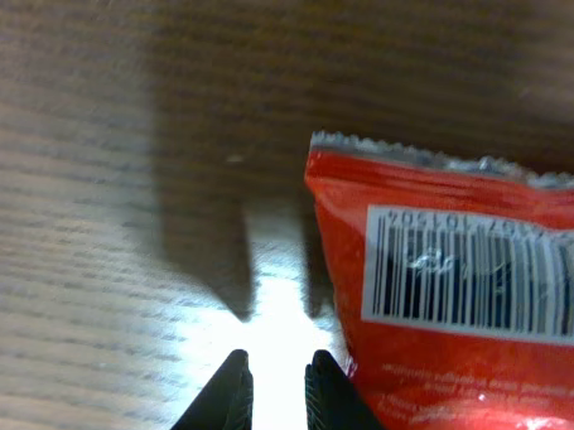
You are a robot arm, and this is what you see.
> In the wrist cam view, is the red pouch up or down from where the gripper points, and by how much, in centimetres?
up by 3.0
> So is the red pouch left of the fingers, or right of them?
right
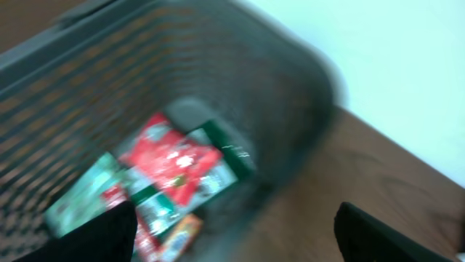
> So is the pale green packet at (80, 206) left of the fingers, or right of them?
left
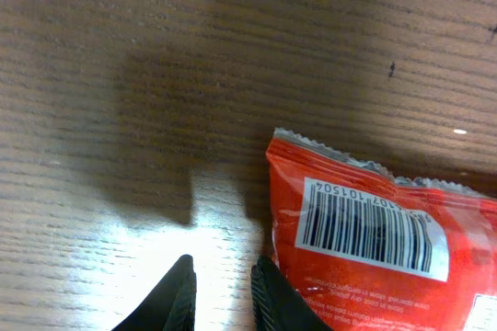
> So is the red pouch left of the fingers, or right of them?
right
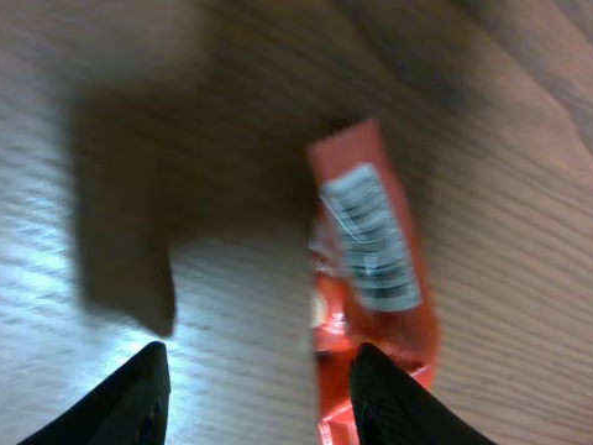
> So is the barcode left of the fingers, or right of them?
right
